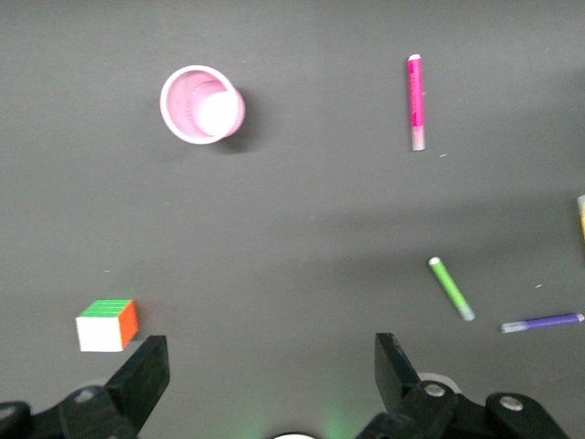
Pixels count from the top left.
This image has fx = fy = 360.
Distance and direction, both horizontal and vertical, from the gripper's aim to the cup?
left 0.125 m; up 0.204 m
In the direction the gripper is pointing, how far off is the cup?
0.366 m
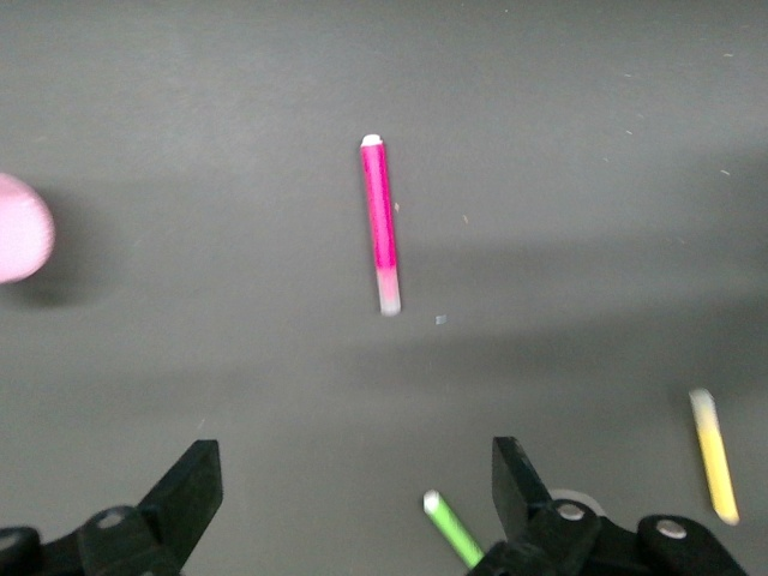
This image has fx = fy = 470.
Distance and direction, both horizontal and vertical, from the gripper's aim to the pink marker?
right 0.006 m; up 0.098 m
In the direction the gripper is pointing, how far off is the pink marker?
0.194 m
